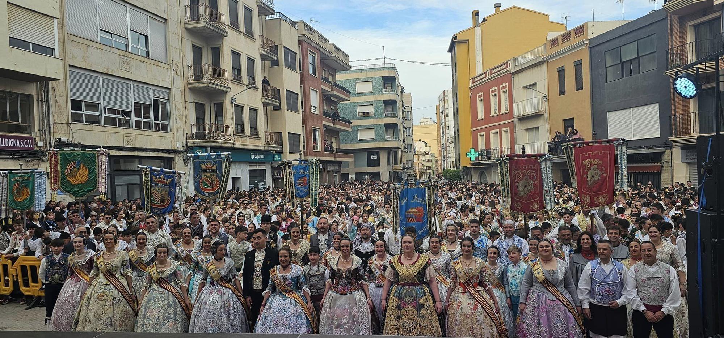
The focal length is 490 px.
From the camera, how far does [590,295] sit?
586 cm

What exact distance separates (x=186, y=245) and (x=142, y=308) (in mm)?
1582

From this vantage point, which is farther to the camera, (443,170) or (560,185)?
(443,170)

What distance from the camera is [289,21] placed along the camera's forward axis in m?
34.2

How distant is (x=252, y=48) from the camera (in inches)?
1135

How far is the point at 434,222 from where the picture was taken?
1040 centimetres

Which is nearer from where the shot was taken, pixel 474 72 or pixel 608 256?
pixel 608 256

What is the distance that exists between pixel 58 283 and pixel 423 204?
6.60 metres

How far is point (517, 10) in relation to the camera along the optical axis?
38781mm

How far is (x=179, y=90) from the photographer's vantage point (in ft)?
76.0

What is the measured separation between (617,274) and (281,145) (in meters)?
27.5

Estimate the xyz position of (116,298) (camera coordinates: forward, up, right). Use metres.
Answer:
(6.87, -1.81, -3.45)

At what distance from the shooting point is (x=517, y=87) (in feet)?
110

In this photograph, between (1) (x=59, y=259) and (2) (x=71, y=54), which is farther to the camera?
(2) (x=71, y=54)

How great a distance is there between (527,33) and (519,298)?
119 feet

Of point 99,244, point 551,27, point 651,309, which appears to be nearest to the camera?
point 651,309

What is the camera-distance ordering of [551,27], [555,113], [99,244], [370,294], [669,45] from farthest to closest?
[551,27] → [555,113] → [669,45] → [99,244] → [370,294]

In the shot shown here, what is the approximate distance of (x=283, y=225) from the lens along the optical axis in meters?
12.3

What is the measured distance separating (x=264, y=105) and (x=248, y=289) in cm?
2487

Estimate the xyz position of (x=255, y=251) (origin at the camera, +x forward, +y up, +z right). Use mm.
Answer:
(7188, -1218, -1572)

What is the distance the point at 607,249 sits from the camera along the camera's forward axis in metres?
5.81

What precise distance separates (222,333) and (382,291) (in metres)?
2.72

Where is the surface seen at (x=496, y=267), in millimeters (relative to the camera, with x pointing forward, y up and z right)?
(6770, -1363, 1857)
